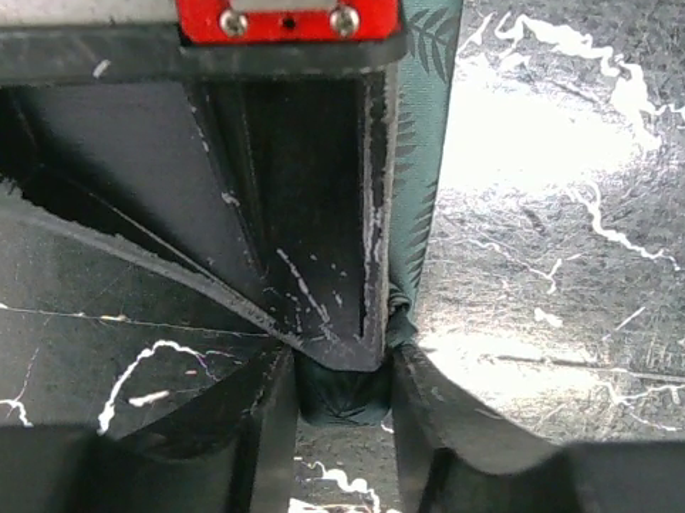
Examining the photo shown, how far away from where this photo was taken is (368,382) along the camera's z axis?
148 millimetres

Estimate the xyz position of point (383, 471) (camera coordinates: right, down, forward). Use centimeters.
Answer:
(1.2, 6.3, 16.1)

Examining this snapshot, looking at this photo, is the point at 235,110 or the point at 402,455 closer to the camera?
the point at 235,110

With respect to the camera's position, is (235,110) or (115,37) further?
(235,110)

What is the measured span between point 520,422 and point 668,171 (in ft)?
0.267

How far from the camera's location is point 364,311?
11.1 centimetres

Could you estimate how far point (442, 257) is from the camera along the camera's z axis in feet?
0.494

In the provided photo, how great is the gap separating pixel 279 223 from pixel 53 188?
3.6cm

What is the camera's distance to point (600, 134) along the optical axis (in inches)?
5.74

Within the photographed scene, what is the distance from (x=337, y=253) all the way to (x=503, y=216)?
67mm

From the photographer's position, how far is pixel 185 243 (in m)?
0.100

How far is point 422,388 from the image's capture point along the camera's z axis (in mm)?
98

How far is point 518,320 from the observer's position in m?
0.154

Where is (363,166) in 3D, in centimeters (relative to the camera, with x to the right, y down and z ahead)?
(0.3, -1.4, 8.5)

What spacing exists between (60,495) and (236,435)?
0.045 meters

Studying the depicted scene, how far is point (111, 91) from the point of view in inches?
3.19

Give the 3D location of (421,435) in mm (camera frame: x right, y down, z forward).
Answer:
(12, 26, 81)

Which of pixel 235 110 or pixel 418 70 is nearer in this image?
pixel 235 110

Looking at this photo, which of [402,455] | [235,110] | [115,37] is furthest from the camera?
[402,455]

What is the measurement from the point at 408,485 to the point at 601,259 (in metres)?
0.090

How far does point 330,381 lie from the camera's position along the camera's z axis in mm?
148

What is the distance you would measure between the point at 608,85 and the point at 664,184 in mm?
31

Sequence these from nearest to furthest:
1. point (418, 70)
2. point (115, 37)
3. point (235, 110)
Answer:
point (115, 37) < point (235, 110) < point (418, 70)
